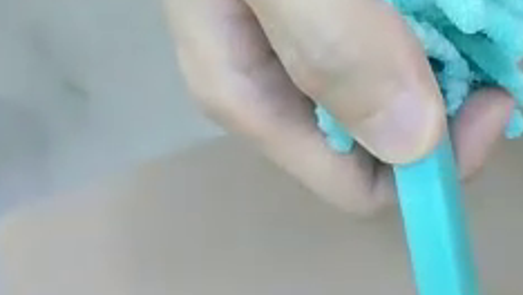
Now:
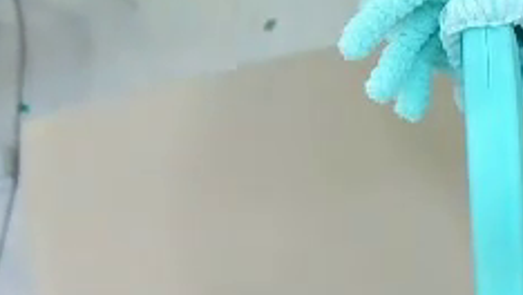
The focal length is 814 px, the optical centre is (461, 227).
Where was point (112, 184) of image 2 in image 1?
[81, 272]
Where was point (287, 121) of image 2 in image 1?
[238, 195]
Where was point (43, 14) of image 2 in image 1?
out of view
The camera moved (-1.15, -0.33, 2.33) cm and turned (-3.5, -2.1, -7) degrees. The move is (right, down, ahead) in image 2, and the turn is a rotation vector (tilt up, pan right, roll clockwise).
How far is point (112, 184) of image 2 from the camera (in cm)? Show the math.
In image 1: (81, 272)
Lens distortion: too large to triangulate
Estimated depth ≈ 46.8 cm
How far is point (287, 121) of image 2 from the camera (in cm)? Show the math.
In image 1: (238, 195)
Lens distortion: too large to triangulate
Estimated depth ≈ 46.1 cm
